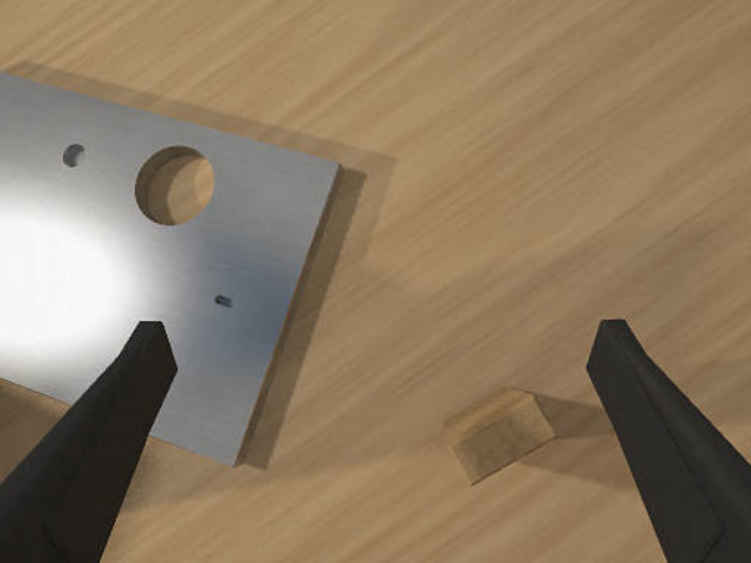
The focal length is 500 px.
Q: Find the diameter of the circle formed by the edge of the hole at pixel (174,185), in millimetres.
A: 40 mm
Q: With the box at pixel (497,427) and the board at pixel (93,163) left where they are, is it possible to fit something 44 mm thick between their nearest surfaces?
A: yes
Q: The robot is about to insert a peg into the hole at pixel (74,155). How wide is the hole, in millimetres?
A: 12 mm
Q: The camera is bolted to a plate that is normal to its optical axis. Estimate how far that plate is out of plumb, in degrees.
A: 78°
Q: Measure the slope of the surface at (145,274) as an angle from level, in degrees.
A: 0°
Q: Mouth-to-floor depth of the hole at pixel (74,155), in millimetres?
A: 5 mm
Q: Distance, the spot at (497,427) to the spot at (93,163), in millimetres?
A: 227 mm
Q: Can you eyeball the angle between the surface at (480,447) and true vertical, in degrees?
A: 90°
